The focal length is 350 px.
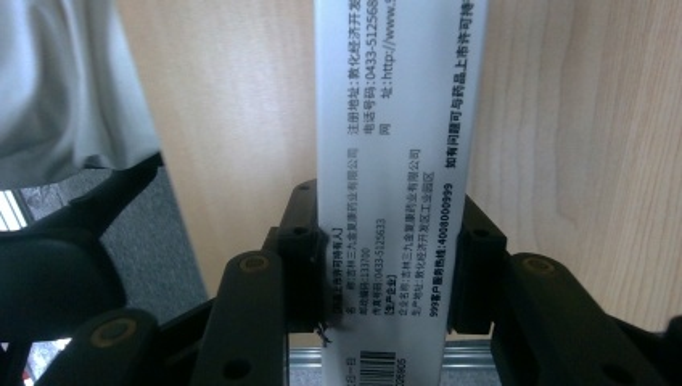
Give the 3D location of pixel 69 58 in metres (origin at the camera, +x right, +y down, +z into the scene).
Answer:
(-0.171, -0.085, 0.219)

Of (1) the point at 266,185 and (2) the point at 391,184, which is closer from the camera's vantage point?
(2) the point at 391,184

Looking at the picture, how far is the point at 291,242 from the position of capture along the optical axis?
7.4cm

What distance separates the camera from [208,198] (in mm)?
231

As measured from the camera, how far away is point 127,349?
52mm

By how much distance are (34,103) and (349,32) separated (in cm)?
25.3

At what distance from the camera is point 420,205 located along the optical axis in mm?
72

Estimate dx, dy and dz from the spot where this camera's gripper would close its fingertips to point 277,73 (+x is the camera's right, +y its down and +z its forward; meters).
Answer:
(-0.045, -0.074, 0.086)

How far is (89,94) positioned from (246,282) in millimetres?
246

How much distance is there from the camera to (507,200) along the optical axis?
219 millimetres

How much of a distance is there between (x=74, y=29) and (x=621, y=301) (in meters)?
0.400

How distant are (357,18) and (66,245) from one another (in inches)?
11.13

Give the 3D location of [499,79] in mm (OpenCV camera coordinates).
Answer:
(88, -62, 192)

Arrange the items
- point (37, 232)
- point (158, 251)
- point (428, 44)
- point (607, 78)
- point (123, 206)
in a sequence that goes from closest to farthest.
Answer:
point (428, 44), point (607, 78), point (37, 232), point (123, 206), point (158, 251)

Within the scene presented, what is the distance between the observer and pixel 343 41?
0.204ft

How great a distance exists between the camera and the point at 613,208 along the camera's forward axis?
0.216 metres

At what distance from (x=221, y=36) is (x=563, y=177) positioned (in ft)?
0.711

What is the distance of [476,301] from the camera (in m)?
0.079

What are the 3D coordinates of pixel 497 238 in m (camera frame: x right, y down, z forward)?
(0.034, 0.010, 0.075)

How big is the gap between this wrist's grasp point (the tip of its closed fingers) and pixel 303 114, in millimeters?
112

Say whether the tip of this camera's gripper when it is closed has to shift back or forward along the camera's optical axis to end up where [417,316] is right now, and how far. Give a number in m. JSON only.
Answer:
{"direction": "back", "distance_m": 0.031}

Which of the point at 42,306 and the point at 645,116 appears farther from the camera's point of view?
the point at 42,306

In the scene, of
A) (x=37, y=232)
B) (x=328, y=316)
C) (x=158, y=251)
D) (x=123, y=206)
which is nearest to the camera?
(x=328, y=316)

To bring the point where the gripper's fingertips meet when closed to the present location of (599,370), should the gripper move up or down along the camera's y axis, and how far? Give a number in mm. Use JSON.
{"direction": "down", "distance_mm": 18}

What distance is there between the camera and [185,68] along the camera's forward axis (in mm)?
200

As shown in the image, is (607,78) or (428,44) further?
(607,78)
